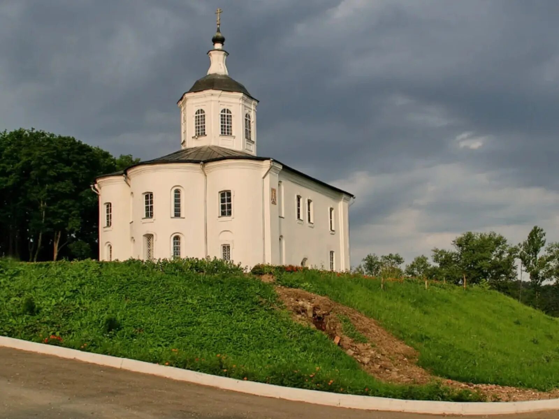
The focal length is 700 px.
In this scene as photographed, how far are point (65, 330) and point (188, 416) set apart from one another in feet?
20.1

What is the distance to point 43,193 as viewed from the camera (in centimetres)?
4112

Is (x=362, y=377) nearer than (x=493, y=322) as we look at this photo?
Yes

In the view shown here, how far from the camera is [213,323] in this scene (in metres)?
16.1

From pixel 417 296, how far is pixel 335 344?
371 inches

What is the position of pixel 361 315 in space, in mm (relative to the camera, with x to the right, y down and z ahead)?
(2252, 2912, 19094)

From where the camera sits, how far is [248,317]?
16844mm

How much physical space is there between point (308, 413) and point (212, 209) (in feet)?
64.4

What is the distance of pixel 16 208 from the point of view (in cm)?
4244

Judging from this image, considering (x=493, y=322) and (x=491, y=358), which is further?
(x=493, y=322)

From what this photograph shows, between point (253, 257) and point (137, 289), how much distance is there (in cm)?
1128

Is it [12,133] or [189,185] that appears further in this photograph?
[12,133]

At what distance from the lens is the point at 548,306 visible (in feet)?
205

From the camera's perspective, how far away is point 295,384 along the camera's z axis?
12.1 m

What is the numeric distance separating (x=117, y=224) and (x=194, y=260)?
511 inches

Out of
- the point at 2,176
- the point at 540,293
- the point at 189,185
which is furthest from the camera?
the point at 540,293

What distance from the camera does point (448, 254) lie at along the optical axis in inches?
2554

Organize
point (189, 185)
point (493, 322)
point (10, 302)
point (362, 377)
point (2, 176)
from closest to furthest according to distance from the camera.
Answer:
point (362, 377), point (10, 302), point (493, 322), point (189, 185), point (2, 176)

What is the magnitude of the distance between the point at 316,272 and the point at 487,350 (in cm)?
598

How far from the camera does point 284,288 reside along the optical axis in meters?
19.7

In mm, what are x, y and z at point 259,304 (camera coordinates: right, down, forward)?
(-526, 2443, 17969)

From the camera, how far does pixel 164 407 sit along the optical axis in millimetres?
10195

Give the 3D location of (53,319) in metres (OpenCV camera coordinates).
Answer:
(-5.02, 2.45, 15.51)
